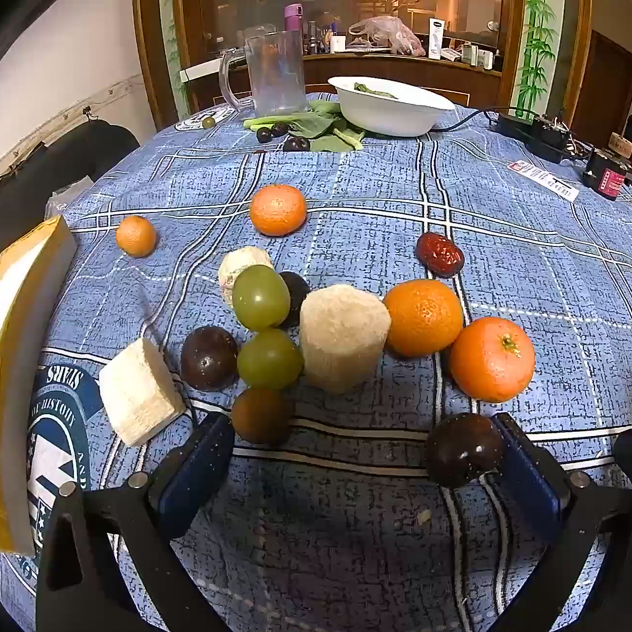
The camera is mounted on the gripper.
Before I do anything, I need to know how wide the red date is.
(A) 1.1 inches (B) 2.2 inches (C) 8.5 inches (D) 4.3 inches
A
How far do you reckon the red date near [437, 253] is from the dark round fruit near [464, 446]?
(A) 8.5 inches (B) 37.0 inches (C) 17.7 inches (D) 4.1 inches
D
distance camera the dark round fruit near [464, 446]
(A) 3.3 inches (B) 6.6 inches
A
